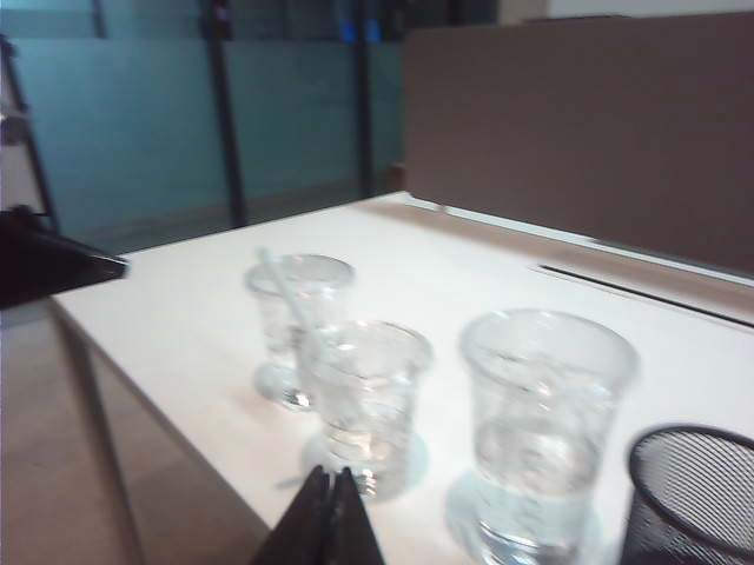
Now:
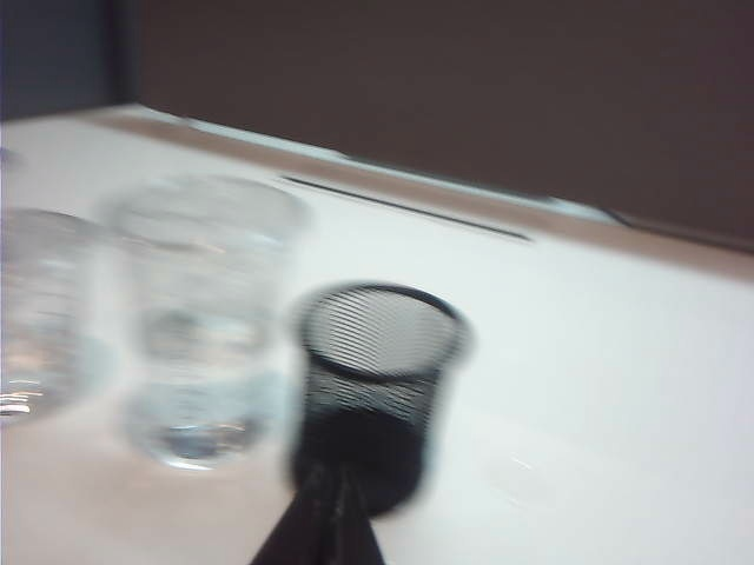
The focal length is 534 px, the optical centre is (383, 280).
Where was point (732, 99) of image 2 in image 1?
out of view
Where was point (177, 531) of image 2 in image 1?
out of view
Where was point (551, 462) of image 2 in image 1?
out of view
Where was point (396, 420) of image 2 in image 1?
out of view
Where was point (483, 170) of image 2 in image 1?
out of view
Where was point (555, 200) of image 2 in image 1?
out of view
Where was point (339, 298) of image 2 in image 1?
[664, 438]
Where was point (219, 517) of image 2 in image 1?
out of view
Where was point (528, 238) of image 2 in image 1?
out of view
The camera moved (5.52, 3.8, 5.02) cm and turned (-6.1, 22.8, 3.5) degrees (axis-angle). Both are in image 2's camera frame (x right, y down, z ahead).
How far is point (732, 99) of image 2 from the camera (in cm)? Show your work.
In image 1: out of view, so can't triangulate
Estimated depth ~ 63.3 cm
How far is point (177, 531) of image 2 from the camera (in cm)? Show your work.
In image 1: out of view, so can't triangulate
Estimated depth ~ 26.5 cm
